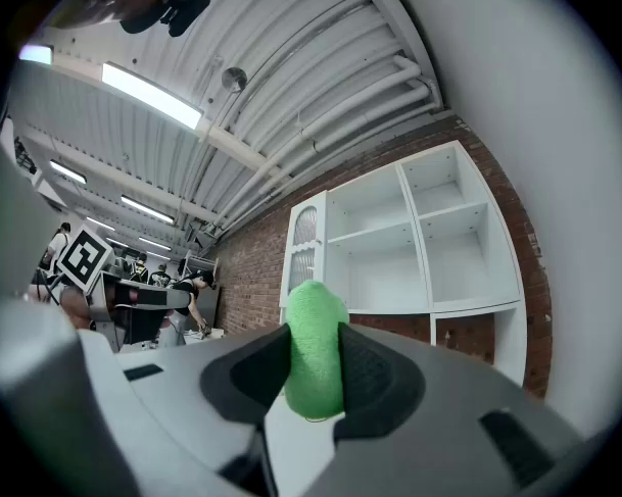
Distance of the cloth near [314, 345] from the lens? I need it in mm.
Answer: 73 mm
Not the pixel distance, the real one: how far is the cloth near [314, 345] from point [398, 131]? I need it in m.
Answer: 1.595 m
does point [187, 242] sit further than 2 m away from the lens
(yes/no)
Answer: yes
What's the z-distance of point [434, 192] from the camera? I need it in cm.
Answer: 67.7 cm
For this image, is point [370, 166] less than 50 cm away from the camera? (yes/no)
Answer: no
